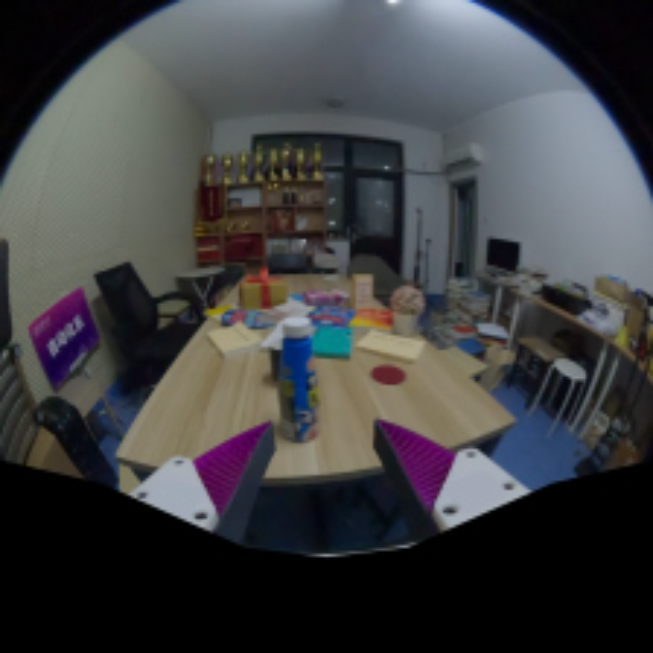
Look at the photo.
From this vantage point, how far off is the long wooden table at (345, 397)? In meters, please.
0.55

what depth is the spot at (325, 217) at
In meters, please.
3.31

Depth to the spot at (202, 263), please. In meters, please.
3.29

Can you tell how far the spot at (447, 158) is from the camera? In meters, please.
2.94

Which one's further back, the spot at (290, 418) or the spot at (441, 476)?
spot at (290, 418)

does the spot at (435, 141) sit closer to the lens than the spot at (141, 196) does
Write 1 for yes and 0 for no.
0

